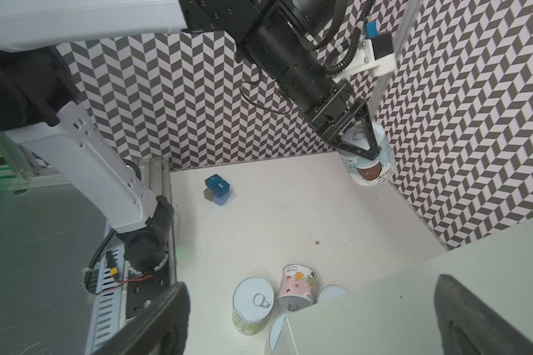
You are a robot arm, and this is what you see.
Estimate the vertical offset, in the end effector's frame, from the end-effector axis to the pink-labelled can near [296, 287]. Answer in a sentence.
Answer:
The up/down move of the end effector in its own frame that lines it up with the pink-labelled can near [296, 287] is 33.0 centimeters down.
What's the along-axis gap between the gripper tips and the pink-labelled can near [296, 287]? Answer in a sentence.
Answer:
Projected onto the approach axis, the distance from the fingertips to the pink-labelled can near [296, 287] comes to 24.5 centimeters.
